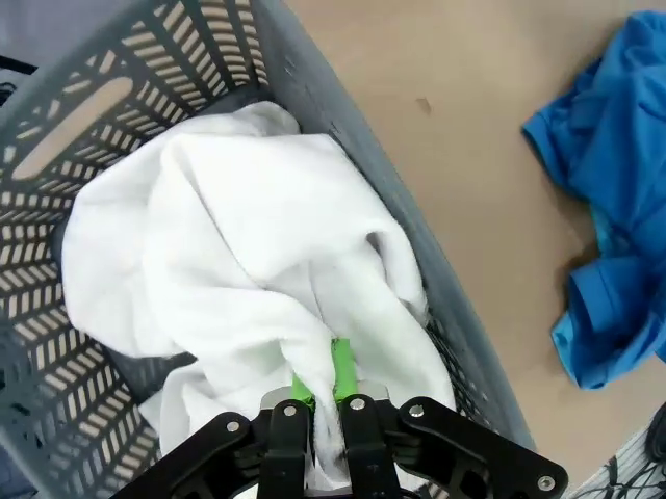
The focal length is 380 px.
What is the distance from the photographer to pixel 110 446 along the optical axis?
0.611ft

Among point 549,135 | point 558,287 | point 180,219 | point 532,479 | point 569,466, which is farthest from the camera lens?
point 569,466

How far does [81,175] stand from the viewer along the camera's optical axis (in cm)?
19.1

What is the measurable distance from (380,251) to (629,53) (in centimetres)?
28.1

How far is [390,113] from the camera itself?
0.238m

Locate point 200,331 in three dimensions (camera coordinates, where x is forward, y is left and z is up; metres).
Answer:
(0.133, 0.050, -0.029)

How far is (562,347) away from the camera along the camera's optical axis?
0.256 metres

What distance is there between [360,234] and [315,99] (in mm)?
56

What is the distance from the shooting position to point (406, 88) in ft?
0.777

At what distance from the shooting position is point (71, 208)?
218mm

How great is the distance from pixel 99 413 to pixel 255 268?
0.168 meters

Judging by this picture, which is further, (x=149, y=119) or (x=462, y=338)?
(x=149, y=119)

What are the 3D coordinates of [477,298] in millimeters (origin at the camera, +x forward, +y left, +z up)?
(255, -102, -33)

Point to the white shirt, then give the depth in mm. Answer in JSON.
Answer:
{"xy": [230, 239], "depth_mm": 137}

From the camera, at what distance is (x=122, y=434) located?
0.203m

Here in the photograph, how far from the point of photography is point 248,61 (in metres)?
0.190

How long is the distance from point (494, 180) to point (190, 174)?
201mm

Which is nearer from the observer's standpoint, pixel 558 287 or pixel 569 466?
pixel 558 287
